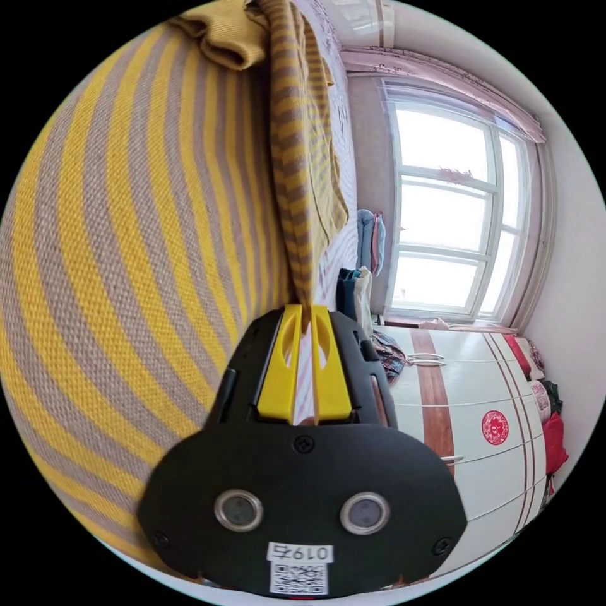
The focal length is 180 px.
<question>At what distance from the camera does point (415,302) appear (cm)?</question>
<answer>Roughly 232.0 cm.</answer>
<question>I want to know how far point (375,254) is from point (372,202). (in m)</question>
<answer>Approximately 0.677 m.</answer>
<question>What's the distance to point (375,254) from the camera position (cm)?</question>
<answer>Around 142.3 cm.</answer>
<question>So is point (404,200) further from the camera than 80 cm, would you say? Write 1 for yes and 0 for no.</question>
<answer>1</answer>
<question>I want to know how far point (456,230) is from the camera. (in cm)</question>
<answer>About 156.6 cm.</answer>
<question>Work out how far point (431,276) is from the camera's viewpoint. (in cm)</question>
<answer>Roughly 205.3 cm from the viewpoint.</answer>
